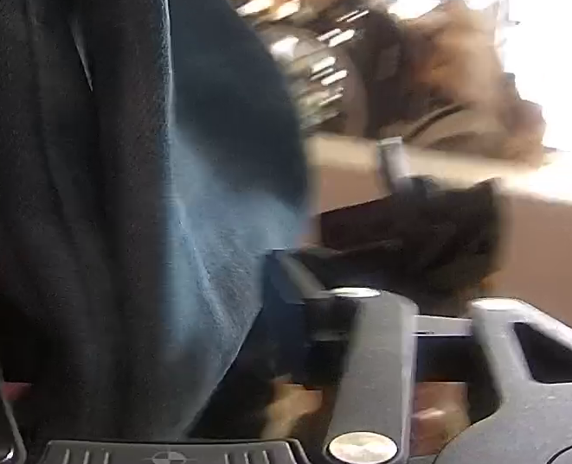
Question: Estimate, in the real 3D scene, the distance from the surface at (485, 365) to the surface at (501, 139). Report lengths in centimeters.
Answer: approximately 149 cm

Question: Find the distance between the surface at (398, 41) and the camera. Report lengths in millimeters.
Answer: approximately 1582 mm

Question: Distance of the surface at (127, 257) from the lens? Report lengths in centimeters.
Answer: approximately 10 cm

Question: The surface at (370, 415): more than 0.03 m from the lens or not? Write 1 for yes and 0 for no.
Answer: 1

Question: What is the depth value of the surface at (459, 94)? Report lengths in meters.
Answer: approximately 1.49 m

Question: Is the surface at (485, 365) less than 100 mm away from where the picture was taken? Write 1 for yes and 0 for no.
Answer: 1

